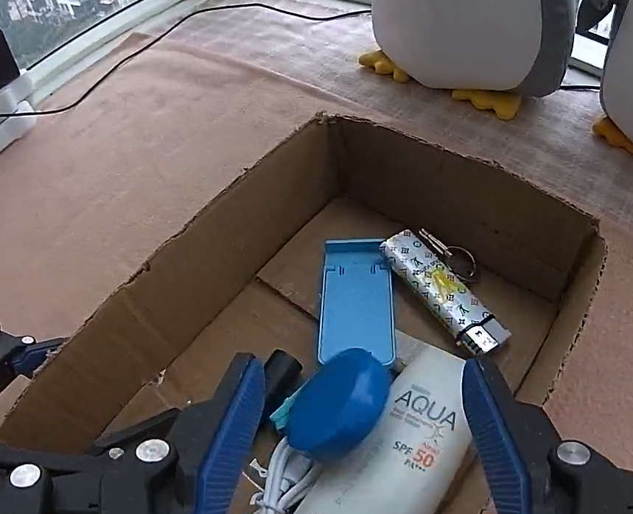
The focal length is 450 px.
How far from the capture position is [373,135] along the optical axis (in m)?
0.240

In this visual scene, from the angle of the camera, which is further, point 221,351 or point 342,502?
point 221,351

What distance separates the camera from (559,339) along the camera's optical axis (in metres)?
0.170

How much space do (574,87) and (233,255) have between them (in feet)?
1.075

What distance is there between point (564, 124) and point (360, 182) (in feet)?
0.611

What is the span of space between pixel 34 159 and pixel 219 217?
0.315 m

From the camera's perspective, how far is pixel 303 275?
257mm

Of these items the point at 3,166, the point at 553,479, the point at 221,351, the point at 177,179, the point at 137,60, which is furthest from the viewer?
the point at 137,60

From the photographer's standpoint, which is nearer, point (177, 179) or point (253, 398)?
point (253, 398)

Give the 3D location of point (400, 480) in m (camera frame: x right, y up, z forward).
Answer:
(0.030, -0.086, 0.158)

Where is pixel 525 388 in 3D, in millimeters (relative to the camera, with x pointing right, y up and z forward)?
(91, -59, 179)

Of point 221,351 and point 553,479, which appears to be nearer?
point 553,479

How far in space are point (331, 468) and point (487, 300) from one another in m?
0.121

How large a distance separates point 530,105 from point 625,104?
0.086 m

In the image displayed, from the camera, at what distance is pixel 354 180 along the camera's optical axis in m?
0.274

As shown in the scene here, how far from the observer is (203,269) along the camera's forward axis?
23.3 cm

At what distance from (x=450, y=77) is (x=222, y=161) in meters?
0.192

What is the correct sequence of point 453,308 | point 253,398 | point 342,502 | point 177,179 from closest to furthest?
point 253,398
point 342,502
point 453,308
point 177,179

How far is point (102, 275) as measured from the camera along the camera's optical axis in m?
0.291

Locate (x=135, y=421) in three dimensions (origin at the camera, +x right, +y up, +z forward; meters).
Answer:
(-0.098, -0.087, 0.219)

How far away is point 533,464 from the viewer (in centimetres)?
7.0

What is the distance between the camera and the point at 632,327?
0.206 meters

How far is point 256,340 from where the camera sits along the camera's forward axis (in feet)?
0.787
